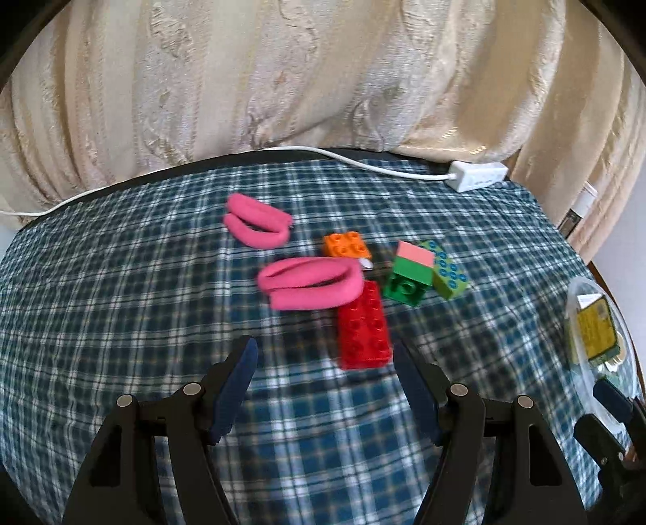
If a tool must reach the white power strip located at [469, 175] from the side facing the pink toy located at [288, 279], is that right or left, from the camera's view?
Answer:
left
If pixels are streamed from the bottom row upward, does the long green studded block located at [449, 278] arrive before the white power strip?
Answer:
yes
If a scanner bar swept this photo starting at its right side, which would it pass over sooner, the pink toy or the white power strip?
Answer:
the white power strip
If someone meant to list the orange block located at [339, 245] and the long green studded block located at [449, 278] from right to left but mistakenly went left to right, which would they name first, the long green studded block located at [449, 278] or the orange block located at [339, 245]?
Answer:
the orange block
